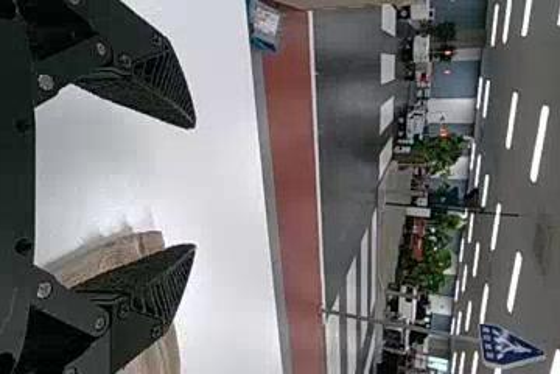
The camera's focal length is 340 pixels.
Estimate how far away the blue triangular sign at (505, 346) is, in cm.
288.4
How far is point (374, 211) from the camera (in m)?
6.301
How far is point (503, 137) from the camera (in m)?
8.354
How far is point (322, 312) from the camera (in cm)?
360.4
